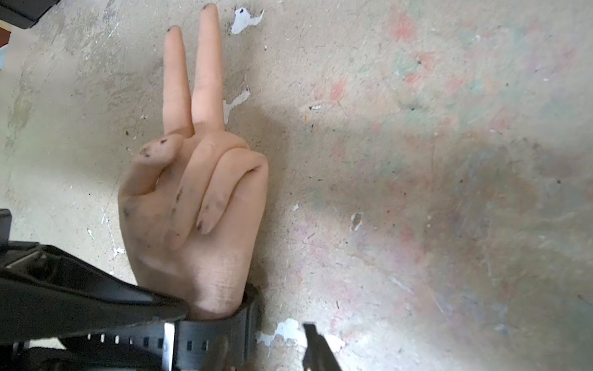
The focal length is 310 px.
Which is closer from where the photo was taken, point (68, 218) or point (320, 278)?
point (320, 278)

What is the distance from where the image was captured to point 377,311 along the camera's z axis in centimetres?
16.7

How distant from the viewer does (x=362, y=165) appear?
181 millimetres

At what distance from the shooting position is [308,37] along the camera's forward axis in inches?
8.26

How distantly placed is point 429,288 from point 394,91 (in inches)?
3.83

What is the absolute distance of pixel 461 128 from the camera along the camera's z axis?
16.1 centimetres

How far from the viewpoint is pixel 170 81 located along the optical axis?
0.665ft

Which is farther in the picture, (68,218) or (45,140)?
(45,140)

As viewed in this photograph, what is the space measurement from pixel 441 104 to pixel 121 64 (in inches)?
12.36

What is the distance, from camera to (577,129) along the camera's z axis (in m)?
0.142

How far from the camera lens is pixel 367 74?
0.187 metres

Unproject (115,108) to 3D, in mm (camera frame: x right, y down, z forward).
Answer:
(-192, -76, 310)

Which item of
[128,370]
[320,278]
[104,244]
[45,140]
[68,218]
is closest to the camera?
[128,370]

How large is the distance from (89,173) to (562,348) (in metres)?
0.379

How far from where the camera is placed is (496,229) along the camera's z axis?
0.490 feet

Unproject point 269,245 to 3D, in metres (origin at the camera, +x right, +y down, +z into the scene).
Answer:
(-0.018, 0.036, 0.201)

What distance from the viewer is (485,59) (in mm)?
160

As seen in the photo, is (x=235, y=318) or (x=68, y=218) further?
(x=68, y=218)

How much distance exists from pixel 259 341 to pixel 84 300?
109 millimetres

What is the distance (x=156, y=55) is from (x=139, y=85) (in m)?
0.033

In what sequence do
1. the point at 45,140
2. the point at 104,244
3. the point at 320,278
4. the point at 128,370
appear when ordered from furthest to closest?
the point at 45,140
the point at 104,244
the point at 320,278
the point at 128,370

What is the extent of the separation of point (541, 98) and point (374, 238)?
9.4cm

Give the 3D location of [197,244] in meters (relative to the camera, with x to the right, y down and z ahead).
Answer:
(-0.052, 0.028, 0.159)
